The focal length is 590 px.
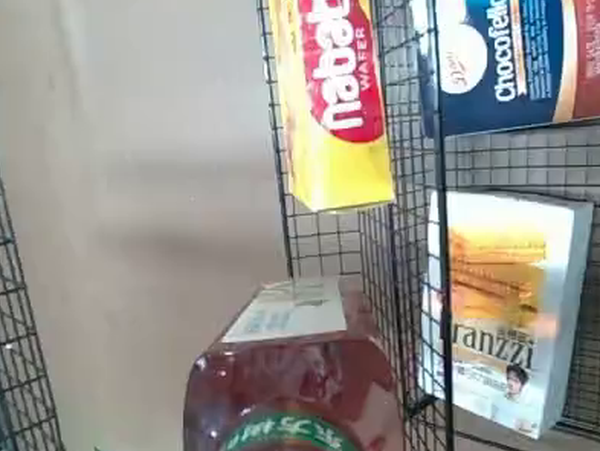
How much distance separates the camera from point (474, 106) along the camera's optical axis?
369 millimetres

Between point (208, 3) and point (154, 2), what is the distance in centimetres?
9.2

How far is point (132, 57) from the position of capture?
716 millimetres

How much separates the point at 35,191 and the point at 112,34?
0.378 m

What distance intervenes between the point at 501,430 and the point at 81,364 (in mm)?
785

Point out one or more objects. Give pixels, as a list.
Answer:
- bottle [283,373]

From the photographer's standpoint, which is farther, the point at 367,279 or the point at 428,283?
the point at 367,279

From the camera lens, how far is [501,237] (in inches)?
15.12

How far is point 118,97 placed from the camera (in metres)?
0.756

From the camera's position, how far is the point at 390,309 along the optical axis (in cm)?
50.6

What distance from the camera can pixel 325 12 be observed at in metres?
0.240

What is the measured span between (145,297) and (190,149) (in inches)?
9.71

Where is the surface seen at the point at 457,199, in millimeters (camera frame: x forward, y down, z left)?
(403, -17, -105)

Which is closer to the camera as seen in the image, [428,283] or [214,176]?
[428,283]

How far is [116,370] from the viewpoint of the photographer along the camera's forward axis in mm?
921

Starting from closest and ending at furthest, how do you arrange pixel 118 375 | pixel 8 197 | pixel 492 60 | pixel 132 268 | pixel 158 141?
1. pixel 492 60
2. pixel 158 141
3. pixel 132 268
4. pixel 118 375
5. pixel 8 197

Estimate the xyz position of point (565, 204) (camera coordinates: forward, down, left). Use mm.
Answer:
(369, -12, -162)

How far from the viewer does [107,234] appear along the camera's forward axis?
846 mm
